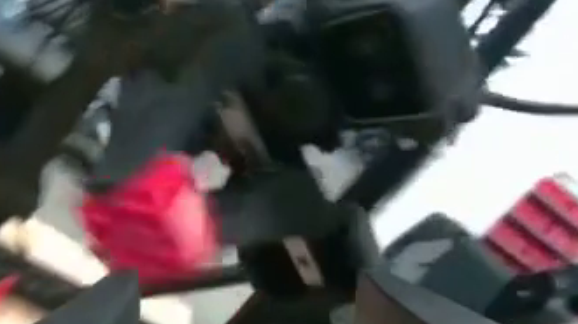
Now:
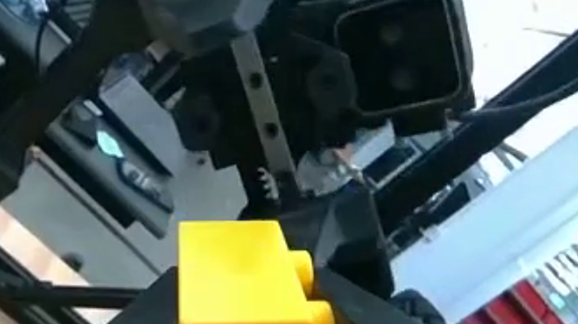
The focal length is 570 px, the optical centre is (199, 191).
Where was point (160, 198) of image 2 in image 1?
hidden
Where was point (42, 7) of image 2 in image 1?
[23, 12]
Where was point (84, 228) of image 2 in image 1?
hidden
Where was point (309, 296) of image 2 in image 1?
moved
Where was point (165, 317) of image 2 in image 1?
on the gripper
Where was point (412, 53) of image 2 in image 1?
moved
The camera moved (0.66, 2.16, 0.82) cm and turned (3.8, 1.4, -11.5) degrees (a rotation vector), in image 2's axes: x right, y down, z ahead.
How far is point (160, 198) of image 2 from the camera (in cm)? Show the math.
Same point in image 1: hidden, so can't triangulate
Depth ≈ 118.7 cm
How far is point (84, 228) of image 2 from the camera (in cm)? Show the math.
Same point in image 1: hidden, so can't triangulate
Depth ≈ 282.0 cm
